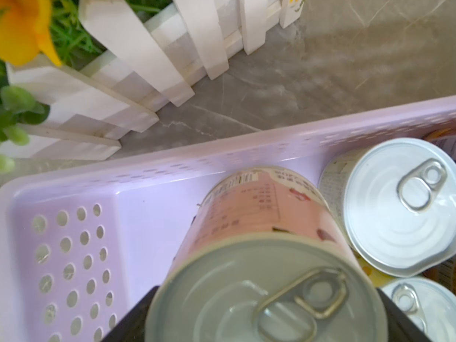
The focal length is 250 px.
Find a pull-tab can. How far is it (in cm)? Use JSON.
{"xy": [403, 206], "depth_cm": 14.9}
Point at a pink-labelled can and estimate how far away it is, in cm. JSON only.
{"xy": [262, 314], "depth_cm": 7.6}
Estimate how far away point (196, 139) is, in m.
0.207
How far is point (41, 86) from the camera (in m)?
0.099
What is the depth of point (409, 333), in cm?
6.9
